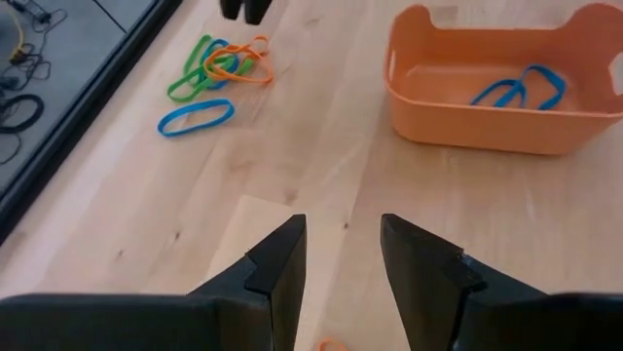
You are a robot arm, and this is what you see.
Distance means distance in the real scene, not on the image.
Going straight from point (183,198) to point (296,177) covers 10.1 cm.
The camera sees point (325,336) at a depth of 20.3 cm.
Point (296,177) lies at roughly 26.2 cm from the camera.
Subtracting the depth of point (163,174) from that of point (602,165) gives -6.9 cm.
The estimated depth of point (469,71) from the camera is 27.2 cm.
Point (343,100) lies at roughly 29.1 cm from the camera.
